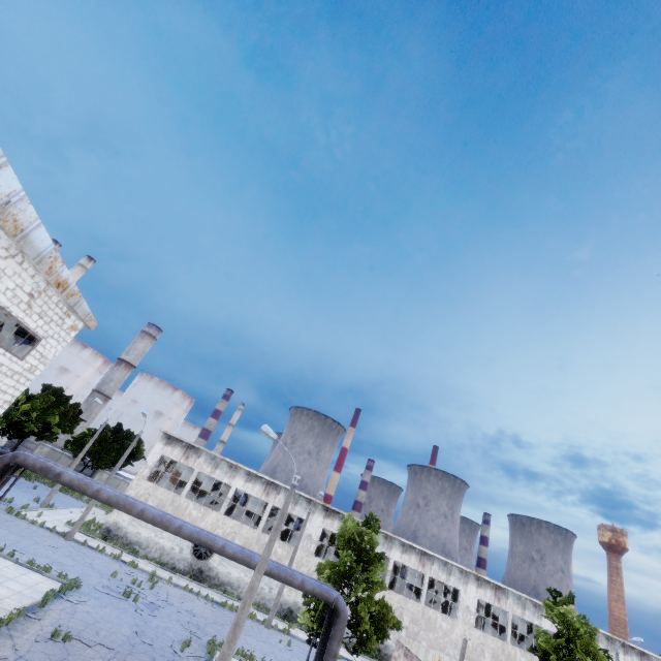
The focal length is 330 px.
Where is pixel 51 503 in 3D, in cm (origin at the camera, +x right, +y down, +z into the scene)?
(-2853, 1767, 3375)

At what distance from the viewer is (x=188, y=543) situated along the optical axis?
30.6m

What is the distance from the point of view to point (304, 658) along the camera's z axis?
76.4 feet

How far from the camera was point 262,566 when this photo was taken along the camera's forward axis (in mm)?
12844

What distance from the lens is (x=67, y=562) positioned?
21.4 meters

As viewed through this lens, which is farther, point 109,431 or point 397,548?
point 109,431

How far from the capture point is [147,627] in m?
17.8

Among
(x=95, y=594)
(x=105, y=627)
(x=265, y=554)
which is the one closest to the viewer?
(x=265, y=554)

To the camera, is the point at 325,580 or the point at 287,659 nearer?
the point at 325,580

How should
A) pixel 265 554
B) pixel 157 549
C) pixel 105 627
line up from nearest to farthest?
pixel 265 554, pixel 105 627, pixel 157 549

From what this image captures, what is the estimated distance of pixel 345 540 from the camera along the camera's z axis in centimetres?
1944

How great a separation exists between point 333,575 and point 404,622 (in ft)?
71.2

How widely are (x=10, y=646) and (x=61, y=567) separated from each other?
9965mm

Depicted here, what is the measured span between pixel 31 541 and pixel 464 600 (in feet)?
126

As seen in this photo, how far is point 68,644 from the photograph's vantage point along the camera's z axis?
1354cm

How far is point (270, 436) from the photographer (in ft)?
49.3

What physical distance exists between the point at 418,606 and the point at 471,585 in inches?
256

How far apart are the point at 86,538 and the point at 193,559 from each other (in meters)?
8.99

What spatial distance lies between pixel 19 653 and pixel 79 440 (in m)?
41.7

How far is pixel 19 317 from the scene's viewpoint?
38.9 ft

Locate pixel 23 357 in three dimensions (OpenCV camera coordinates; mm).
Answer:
(-11999, 1069, 12906)

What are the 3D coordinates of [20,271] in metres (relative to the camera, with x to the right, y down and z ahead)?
(-10.41, -1.99, 11.09)

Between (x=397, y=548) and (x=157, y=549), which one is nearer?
(x=157, y=549)
